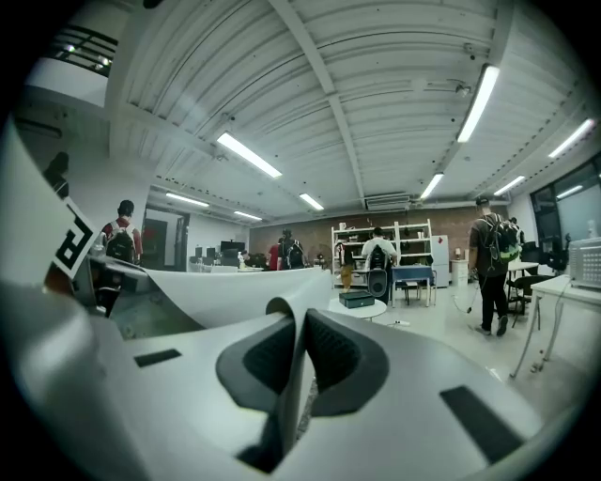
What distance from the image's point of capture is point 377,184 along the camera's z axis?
3.410 meters

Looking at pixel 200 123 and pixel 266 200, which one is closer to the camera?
pixel 200 123

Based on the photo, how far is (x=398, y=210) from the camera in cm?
417.9

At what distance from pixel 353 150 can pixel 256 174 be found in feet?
6.778

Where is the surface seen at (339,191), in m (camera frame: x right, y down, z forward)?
(0.961, -1.374, 3.907)

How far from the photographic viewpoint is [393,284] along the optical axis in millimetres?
2435

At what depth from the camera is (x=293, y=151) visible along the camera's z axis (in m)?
2.292

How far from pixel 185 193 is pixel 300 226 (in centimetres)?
393.2

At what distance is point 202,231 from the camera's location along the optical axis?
479.2 centimetres

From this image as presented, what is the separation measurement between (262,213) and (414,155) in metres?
5.052

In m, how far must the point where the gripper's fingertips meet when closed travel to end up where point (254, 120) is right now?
2.328

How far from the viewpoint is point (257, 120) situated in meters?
1.568

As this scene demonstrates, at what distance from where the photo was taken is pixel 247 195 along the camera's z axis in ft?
13.342

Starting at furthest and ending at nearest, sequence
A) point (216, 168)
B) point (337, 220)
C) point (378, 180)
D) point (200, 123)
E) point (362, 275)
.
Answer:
point (337, 220) → point (362, 275) → point (378, 180) → point (216, 168) → point (200, 123)

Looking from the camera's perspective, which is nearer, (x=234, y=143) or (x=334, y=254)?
(x=234, y=143)

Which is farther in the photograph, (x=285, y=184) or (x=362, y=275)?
(x=362, y=275)

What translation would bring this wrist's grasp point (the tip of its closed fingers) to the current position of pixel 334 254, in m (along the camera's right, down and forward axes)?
(0.951, 0.447, 4.479)

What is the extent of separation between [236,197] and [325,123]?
3.527 meters

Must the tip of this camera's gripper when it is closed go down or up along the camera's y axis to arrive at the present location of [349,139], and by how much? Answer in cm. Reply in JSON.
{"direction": "up", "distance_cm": 151.3}

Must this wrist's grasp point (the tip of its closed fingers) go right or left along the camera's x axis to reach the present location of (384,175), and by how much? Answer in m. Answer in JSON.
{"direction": "right", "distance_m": 1.852}

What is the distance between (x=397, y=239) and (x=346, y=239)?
164.6 cm

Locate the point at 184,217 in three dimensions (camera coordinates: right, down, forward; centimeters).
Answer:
(-478.2, -84.4, 454.6)

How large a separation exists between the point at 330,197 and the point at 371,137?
2554 millimetres

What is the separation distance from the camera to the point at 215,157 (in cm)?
198.1

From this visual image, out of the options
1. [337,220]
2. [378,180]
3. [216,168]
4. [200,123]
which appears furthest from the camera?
[337,220]

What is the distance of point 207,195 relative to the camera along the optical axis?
3.723 m

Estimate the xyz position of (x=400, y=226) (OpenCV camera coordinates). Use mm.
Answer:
(2765, -353, 3704)
